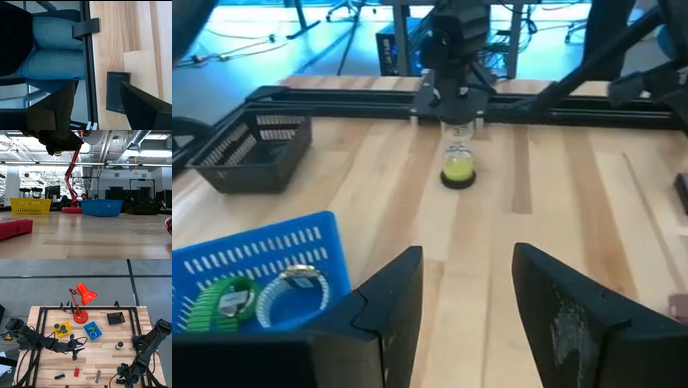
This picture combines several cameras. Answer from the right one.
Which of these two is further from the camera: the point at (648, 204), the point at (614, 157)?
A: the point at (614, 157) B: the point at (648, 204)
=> A
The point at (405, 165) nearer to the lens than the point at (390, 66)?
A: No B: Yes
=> B
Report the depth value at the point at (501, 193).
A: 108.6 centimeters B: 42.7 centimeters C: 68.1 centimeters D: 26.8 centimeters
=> B
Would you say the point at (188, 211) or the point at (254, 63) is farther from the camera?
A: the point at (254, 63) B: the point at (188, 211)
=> A
